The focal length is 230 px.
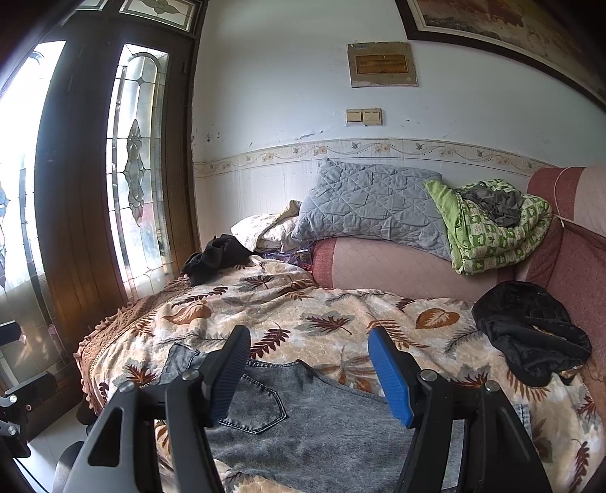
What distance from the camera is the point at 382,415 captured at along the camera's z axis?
31.5 cm

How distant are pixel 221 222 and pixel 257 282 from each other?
2.481ft

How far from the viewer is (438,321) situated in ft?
1.901

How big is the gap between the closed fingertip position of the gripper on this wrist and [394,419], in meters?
0.294

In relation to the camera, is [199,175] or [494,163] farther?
[199,175]

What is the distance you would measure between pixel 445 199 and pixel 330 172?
19.24 inches

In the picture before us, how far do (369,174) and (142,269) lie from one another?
1249 mm

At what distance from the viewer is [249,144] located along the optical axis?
1177 mm

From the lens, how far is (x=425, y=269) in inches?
28.90

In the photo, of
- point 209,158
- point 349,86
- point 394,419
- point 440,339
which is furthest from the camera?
point 209,158

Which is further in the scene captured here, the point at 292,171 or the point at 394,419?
the point at 292,171

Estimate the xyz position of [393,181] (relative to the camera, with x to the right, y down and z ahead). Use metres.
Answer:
(0.341, -0.342, 0.835)

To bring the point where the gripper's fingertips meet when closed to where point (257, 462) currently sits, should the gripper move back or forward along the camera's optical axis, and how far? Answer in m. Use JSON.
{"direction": "forward", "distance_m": 0.099}

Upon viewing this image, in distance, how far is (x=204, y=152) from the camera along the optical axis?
1.305m

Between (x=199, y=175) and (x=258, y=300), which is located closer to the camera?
(x=258, y=300)

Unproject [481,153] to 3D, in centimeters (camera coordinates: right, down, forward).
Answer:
(79.2, -51.8, 74.1)

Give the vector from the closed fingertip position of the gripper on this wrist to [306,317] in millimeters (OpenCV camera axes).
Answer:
(-4, 105, 522)

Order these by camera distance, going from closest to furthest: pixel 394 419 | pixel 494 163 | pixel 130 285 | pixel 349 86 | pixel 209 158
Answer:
pixel 394 419 < pixel 494 163 < pixel 349 86 < pixel 130 285 < pixel 209 158

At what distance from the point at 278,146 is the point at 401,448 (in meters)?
1.294

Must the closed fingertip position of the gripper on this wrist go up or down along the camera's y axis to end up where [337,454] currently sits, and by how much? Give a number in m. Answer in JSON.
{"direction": "down", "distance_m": 0.225}

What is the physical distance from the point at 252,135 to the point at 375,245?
93.9 cm

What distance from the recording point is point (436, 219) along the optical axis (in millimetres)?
689

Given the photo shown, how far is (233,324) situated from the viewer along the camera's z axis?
1.905ft

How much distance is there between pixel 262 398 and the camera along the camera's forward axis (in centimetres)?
34.6

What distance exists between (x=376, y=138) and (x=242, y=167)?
0.763 meters

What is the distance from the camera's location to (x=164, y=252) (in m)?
1.195

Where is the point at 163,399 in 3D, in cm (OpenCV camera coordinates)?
(-5.3, 4.9, 6.4)
